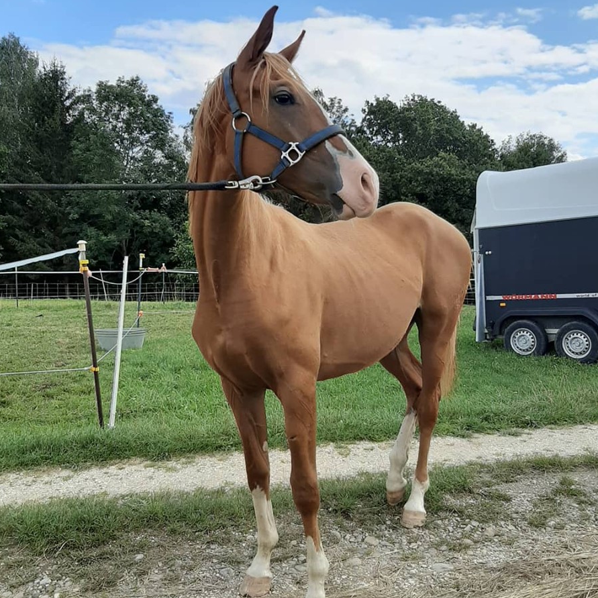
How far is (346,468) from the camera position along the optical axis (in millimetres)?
4151

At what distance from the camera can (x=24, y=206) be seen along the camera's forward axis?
32.0 m

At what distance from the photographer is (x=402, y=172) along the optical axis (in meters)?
30.6

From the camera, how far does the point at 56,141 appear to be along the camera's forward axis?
34.0m

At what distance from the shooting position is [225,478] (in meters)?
3.96

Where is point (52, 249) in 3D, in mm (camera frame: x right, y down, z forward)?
(-15524, -3128, 31246)

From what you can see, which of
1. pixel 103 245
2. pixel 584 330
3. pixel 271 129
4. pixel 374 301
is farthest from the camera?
pixel 103 245

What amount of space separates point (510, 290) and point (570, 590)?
26.3 feet

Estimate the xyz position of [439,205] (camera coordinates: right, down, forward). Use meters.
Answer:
(8.52, -5.67, 30.20)

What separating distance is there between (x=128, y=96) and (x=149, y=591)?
37041mm

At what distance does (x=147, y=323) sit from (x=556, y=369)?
10293 millimetres

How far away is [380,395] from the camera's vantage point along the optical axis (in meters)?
6.38

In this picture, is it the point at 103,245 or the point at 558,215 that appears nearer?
the point at 558,215

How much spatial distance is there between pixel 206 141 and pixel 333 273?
964 mm

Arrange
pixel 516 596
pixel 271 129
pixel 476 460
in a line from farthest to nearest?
pixel 476 460
pixel 516 596
pixel 271 129

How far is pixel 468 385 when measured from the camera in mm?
7009

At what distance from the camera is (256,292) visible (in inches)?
84.7

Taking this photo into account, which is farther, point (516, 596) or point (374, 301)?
point (374, 301)

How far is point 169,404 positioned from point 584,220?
25.0 feet

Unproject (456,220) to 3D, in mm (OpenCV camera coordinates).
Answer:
(9601, -4778, 30256)

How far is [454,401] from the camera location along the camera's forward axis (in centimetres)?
595

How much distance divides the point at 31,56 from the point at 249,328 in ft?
148
